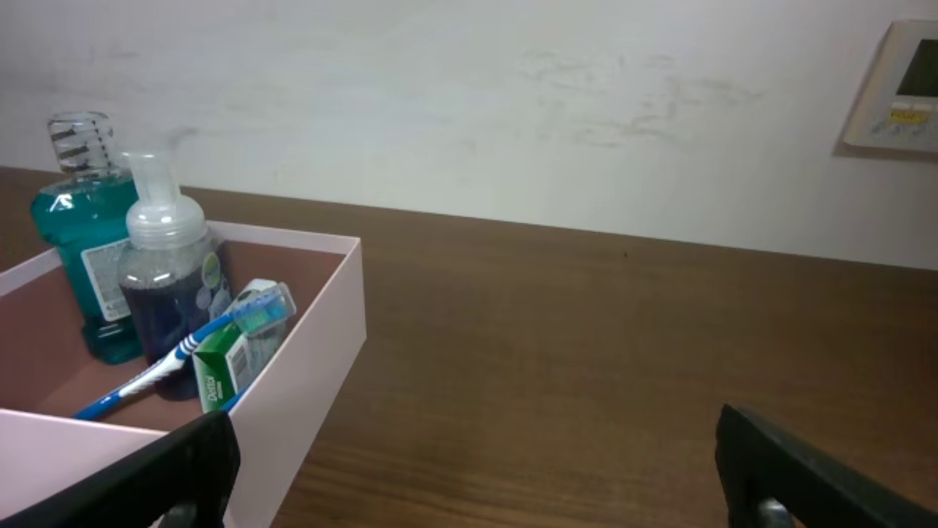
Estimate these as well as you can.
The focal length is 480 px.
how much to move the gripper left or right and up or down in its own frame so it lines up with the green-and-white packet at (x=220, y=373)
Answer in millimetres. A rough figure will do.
left 154 mm and down 115 mm

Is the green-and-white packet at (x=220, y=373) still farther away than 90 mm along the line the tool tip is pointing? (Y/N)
Y

